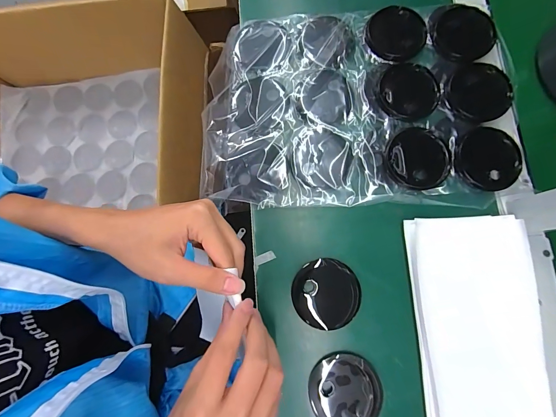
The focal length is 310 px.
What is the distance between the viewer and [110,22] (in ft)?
2.17

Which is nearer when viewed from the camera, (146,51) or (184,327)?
(184,327)

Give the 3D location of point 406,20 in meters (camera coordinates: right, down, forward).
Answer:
(0.168, -0.246, 0.393)

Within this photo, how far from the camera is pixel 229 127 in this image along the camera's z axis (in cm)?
39.6

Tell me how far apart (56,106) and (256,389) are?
917mm

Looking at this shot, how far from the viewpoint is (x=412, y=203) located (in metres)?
0.36

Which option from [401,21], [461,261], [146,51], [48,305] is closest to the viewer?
[48,305]

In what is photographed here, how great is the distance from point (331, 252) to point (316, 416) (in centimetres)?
17.6

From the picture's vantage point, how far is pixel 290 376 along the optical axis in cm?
34.5

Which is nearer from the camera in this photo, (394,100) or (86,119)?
(394,100)

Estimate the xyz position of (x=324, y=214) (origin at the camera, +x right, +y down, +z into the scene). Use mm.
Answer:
(57, 7, 374)

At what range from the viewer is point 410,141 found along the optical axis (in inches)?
14.56

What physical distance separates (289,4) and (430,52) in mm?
205

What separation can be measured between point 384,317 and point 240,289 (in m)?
0.18

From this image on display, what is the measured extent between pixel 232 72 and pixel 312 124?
12.9 centimetres

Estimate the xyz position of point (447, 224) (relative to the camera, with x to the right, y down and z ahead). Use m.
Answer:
(0.242, 0.022, 0.434)

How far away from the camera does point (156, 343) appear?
1.502ft

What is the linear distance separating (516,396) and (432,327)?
0.13 m

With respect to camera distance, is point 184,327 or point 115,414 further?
point 184,327

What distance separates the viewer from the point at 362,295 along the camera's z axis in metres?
0.36

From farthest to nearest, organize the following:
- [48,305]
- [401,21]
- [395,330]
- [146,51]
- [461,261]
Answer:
[146,51]
[461,261]
[401,21]
[395,330]
[48,305]

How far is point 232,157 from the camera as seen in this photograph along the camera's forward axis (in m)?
0.38

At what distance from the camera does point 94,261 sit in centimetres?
33.4
